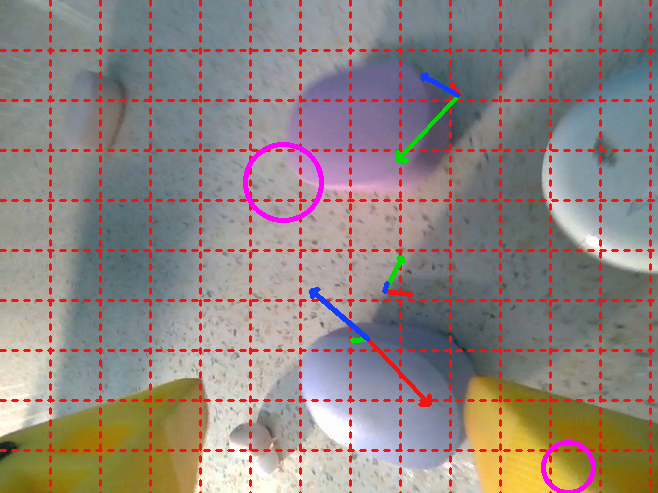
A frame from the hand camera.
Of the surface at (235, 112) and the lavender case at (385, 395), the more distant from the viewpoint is the surface at (235, 112).
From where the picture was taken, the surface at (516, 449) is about 70 millimetres away.
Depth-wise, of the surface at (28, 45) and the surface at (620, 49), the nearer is the surface at (620, 49).
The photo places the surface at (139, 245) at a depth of 276 millimetres.
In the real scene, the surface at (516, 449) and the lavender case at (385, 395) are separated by 53 millimetres, point to point.
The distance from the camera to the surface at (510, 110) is 126 millimetres.
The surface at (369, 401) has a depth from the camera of 124 millimetres.
